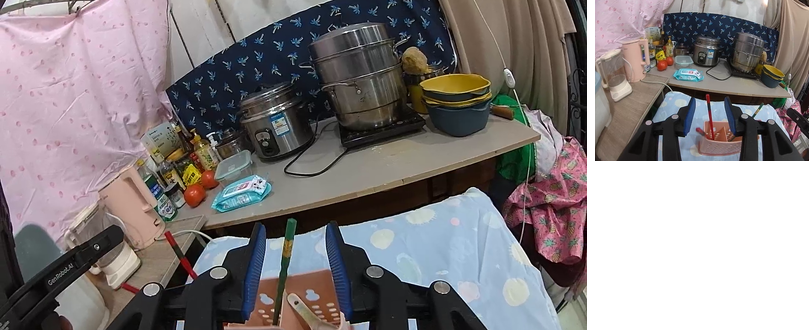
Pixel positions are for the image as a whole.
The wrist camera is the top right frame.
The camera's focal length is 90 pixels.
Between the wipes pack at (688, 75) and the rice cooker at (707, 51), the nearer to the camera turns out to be the wipes pack.
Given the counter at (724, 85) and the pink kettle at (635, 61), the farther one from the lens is the counter.
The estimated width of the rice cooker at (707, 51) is two hundred fifty-one millimetres.
